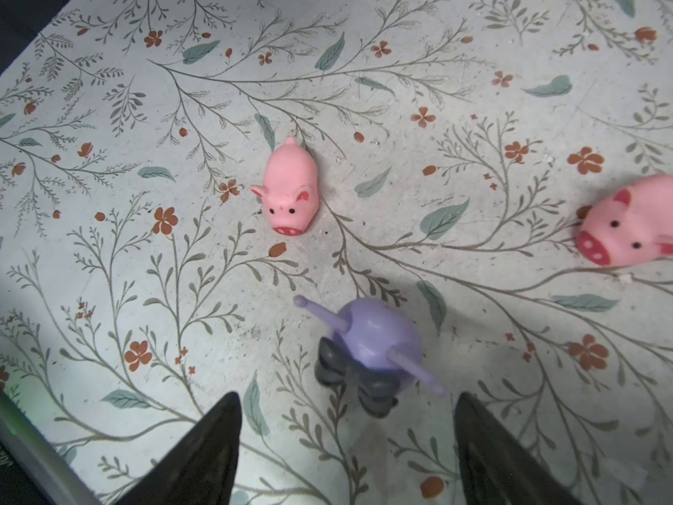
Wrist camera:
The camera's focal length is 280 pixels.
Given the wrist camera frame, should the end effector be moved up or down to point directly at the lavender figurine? Shift up.
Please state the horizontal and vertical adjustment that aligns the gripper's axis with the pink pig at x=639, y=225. Move 12.6 centimeters to the right and 4.0 centimeters up.
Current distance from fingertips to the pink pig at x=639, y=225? 14.1 centimeters from the fingertips.
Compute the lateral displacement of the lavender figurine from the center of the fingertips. Approximately 0.8 centimeters to the right.
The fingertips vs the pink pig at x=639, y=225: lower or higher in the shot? The fingertips are lower in the shot.
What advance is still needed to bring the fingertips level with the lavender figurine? Looks like 0.9 centimeters.
